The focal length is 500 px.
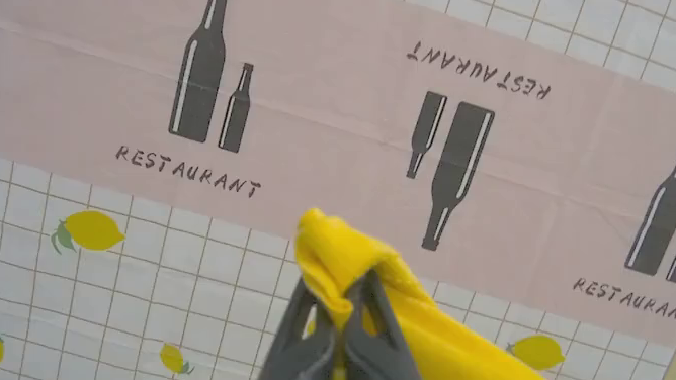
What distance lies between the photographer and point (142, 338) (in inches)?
25.02

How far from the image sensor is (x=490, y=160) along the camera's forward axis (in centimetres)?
63.3

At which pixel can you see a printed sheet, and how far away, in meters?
(78, 95), 0.590 meters

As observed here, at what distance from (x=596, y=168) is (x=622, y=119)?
0.07 m

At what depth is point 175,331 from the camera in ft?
2.09

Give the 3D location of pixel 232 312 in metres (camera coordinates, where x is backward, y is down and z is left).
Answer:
(-0.638, 0.160, 0.139)

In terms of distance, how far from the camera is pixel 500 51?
2.024 feet

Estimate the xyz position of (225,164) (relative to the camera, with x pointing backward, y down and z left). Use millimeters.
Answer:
(-612, -32, 139)

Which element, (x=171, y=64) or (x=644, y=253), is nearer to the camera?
(x=171, y=64)

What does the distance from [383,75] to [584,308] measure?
0.41 m

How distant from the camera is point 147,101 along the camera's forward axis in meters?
0.60

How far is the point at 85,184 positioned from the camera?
60.5 cm

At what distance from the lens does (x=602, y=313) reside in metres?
0.67

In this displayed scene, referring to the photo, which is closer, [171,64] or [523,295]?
[171,64]

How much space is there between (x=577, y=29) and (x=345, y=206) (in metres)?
0.35

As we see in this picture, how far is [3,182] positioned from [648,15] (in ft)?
2.66

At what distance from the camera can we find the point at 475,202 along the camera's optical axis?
0.64 metres
